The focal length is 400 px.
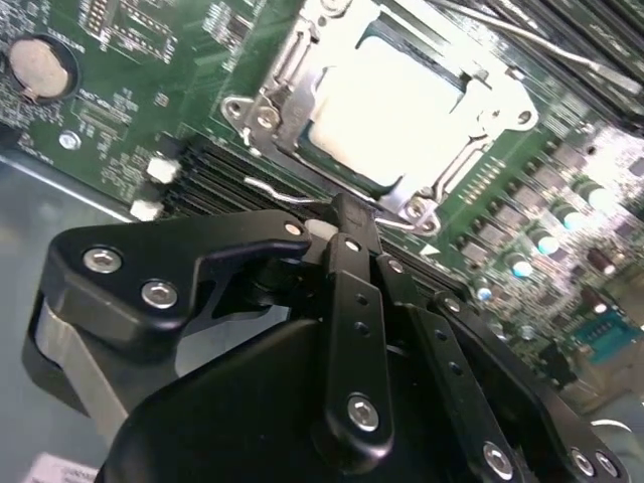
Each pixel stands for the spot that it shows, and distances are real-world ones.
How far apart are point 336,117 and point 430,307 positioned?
76mm

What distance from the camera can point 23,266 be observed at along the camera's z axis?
189 millimetres

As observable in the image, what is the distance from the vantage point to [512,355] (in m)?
0.107

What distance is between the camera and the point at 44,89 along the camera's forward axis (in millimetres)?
147

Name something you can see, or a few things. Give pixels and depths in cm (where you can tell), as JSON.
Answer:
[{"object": "cpu", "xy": [387, 101], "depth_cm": 14.2}, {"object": "wire lever", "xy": [270, 190]}]

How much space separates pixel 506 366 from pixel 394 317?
3.0cm

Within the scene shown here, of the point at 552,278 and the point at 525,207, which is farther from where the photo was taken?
the point at 552,278

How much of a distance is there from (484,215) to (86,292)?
155 mm

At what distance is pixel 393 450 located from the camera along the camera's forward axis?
0.067 m

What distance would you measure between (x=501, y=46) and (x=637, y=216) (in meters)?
0.099

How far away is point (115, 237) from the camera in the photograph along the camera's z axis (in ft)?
0.254

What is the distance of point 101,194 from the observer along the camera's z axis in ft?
0.572

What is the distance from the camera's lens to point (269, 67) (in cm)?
14.6

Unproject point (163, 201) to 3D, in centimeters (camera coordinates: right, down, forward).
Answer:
(-6.4, -1.5, 16.2)

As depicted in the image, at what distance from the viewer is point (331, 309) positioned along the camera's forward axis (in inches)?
3.38

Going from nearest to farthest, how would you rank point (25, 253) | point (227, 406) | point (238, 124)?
point (227, 406)
point (238, 124)
point (25, 253)

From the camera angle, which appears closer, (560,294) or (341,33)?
(341,33)

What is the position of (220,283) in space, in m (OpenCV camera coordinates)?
(-0.024, 0.010, 0.095)
